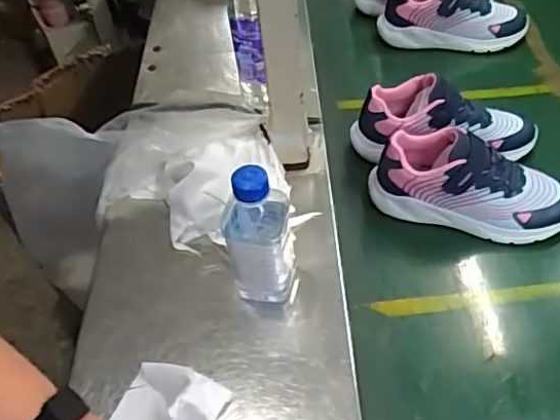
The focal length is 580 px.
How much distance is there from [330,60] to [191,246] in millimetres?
426

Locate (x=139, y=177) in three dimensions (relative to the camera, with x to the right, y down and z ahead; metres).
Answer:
(-0.167, -0.041, 0.720)

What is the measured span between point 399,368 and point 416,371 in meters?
0.017

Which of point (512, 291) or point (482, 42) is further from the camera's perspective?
point (482, 42)

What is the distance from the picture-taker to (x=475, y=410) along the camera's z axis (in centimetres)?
53.8

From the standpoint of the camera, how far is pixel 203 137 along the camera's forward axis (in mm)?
702

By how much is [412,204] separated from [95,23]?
1.382 metres

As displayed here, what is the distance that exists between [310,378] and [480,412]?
6.38 inches

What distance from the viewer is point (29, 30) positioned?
1970mm

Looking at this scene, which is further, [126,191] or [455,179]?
[126,191]

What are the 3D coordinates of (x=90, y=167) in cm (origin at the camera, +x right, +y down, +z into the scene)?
(-24.3, -5.6, 78.6)

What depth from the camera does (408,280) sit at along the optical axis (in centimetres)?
65.6

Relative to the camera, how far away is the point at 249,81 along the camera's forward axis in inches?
29.29

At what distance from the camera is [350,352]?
0.565m

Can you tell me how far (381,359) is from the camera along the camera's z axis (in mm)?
584

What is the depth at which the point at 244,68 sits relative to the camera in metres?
0.730

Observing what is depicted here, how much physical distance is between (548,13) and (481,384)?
30.75 inches

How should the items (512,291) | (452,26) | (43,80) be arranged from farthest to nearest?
(43,80) → (452,26) → (512,291)

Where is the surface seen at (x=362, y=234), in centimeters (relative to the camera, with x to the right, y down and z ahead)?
(10.5, 3.1, 72.8)

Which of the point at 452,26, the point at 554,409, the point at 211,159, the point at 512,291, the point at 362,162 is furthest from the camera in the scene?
the point at 452,26

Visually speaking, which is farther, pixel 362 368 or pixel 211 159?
pixel 211 159

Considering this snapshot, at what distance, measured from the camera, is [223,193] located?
0.659 metres

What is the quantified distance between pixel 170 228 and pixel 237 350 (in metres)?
0.169
